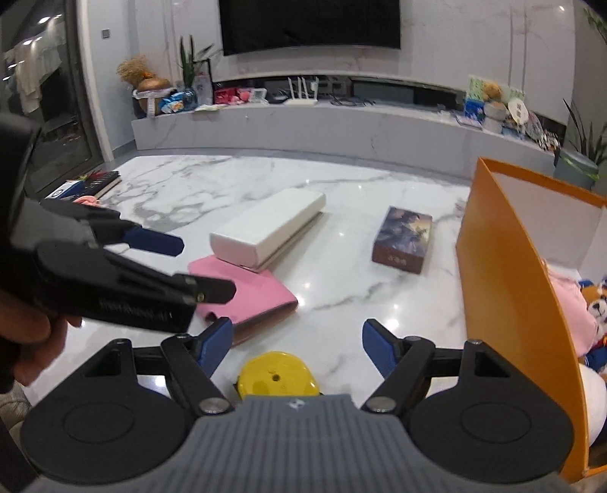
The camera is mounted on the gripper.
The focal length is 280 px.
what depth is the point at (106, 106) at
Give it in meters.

~1.891 m.

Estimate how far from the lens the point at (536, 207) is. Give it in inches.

~9.4 in.

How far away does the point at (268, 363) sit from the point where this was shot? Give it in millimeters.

~179 mm.

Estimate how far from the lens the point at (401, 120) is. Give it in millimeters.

~1380 mm.

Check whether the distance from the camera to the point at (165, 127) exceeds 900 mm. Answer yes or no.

Yes.

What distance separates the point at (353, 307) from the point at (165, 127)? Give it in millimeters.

~2358 mm.

